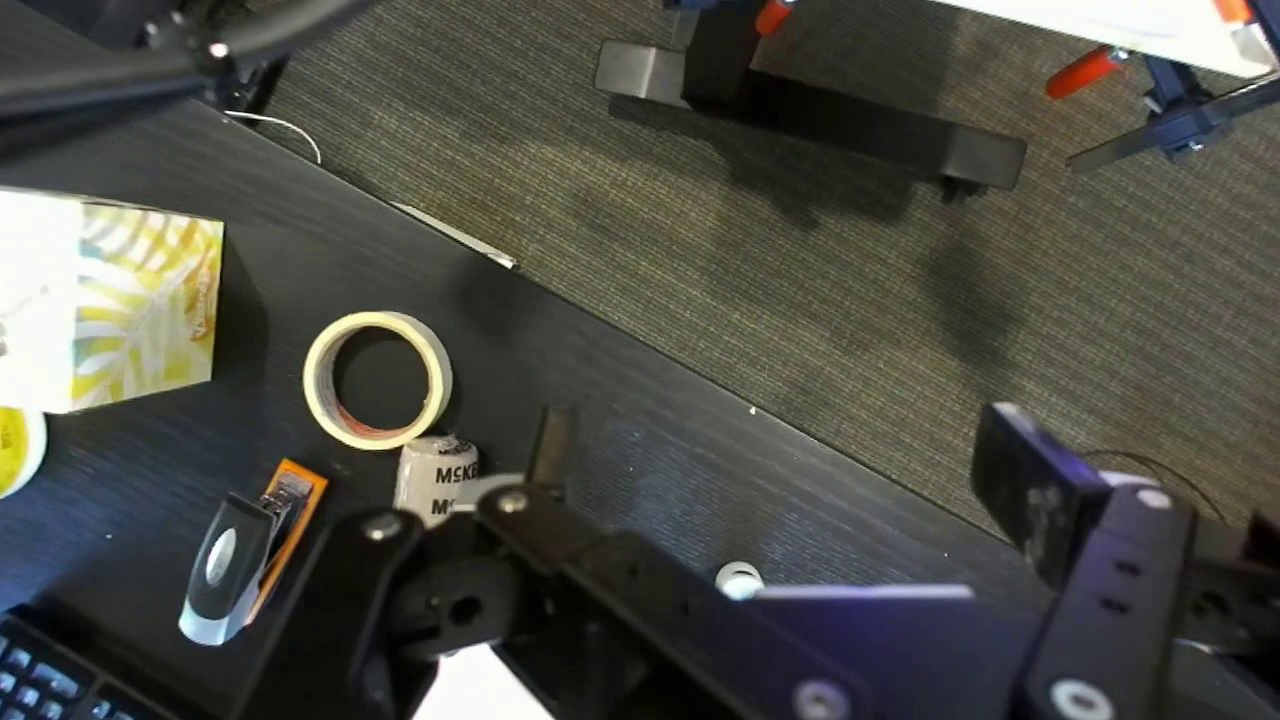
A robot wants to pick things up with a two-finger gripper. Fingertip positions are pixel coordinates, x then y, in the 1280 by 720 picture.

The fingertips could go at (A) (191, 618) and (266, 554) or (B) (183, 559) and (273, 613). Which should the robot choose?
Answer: B

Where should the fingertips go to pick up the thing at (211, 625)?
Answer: [[195, 542], [286, 580]]

